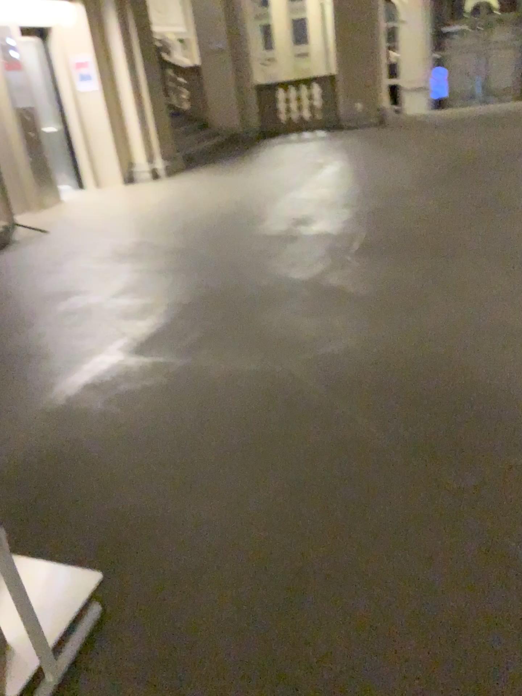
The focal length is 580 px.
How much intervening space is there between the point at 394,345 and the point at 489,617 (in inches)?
60.2

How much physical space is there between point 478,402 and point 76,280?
3318 millimetres

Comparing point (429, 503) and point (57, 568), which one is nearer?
point (57, 568)

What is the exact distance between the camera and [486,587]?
1508 millimetres

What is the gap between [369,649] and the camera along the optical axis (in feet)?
4.53

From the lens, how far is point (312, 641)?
1.42 meters

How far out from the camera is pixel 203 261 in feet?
14.8

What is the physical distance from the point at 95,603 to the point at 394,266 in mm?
2871

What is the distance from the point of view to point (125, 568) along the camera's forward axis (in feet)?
5.67

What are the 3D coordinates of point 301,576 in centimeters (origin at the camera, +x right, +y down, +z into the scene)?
(12, 65, 161)

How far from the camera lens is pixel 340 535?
5.68ft

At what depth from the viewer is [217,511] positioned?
6.23 feet

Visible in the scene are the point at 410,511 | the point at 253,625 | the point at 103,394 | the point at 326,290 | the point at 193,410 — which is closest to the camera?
the point at 253,625

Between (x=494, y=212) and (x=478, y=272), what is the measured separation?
148 centimetres

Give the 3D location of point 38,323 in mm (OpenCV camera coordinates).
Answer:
(-1433, -109, 3771)

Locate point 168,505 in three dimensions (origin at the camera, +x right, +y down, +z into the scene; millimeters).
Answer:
(-306, 554, 1957)

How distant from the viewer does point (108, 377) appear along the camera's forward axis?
290 centimetres

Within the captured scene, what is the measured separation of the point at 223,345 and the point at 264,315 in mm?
408

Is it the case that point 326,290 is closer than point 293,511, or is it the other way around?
point 293,511

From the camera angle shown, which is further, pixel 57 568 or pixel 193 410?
pixel 193 410

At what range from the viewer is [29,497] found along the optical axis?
210cm

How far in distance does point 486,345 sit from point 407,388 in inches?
21.2

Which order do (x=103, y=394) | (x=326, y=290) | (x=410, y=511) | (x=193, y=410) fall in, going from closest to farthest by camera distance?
(x=410, y=511) → (x=193, y=410) → (x=103, y=394) → (x=326, y=290)
